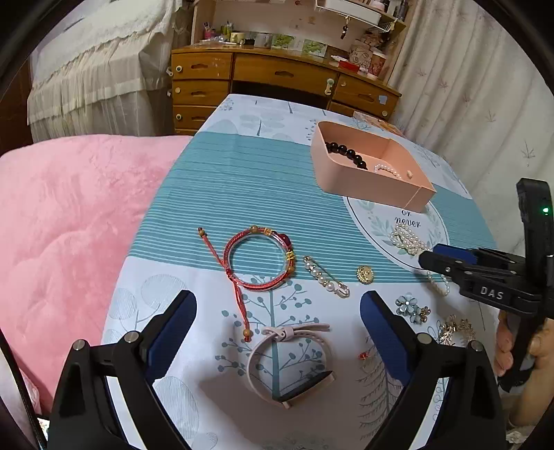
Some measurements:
**Which has the lower depth value, pixel x=198, y=242 or pixel x=273, y=115? Use a full sentence.**
Of pixel x=198, y=242 and pixel x=273, y=115, the lower depth value goes to pixel x=198, y=242.

**Using depth, how far is pixel x=273, y=115 from pixel x=224, y=340? Give it in m. Use a full sentence.**
The estimated distance from pixel x=224, y=340 to pixel x=273, y=115 is 0.393 meters.

**Please report the distance between the lens and pixel x=406, y=296. Give it in m. Use a full sentence.**
Pixel x=406, y=296 appears at a camera distance of 0.192 meters.

**I want the one farther from the camera, pixel x=278, y=136 or pixel x=201, y=200. Use a full sentence.**
Between pixel x=278, y=136 and pixel x=201, y=200, the more distant from the lens is pixel x=278, y=136.

**Is the gap between the camera and pixel x=224, y=340 smaller than 0.06 meters?**
no

